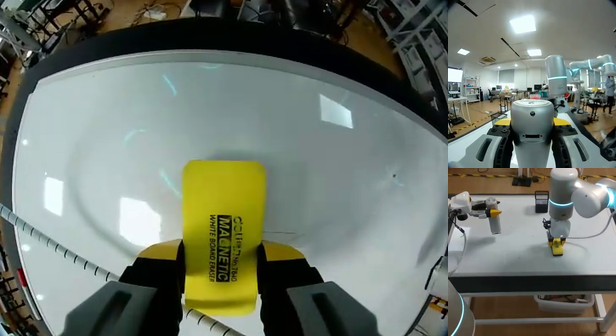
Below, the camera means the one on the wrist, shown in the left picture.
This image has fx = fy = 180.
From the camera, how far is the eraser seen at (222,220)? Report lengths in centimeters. 9.4
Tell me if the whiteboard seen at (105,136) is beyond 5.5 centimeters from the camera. Yep
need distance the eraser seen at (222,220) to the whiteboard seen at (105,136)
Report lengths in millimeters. 123
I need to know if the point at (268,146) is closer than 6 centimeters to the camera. Nope
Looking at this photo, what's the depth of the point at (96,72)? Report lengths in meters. 0.139
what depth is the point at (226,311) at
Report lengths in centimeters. 8.8
